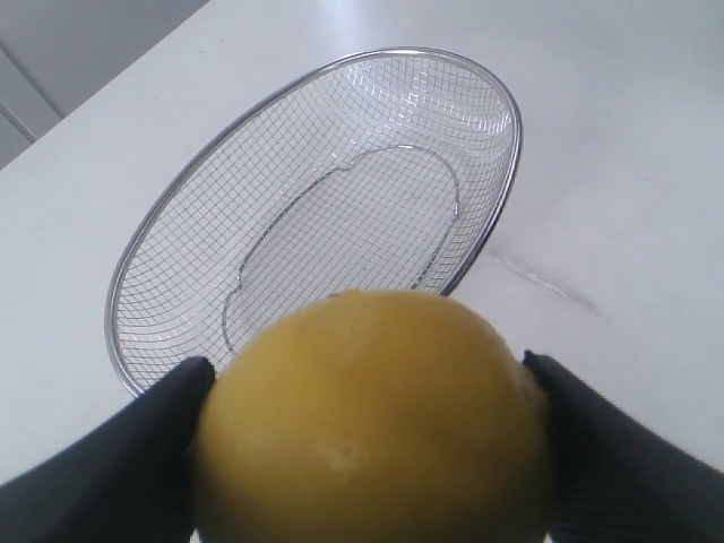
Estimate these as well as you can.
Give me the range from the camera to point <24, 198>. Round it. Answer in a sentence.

The z-distance from the camera to point <24, 198> is 0.54 m.

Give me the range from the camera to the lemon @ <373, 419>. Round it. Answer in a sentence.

The z-distance from the camera to the lemon @ <373, 419> is 0.08 m.

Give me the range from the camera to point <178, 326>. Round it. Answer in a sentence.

The z-distance from the camera to point <178, 326> is 0.37 m.

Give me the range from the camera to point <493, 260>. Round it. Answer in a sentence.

The z-distance from the camera to point <493, 260> is 0.37 m.

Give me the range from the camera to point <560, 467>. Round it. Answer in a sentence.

The z-distance from the camera to point <560, 467> is 0.10 m.

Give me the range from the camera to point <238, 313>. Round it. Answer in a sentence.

The z-distance from the camera to point <238, 313> is 0.39 m.

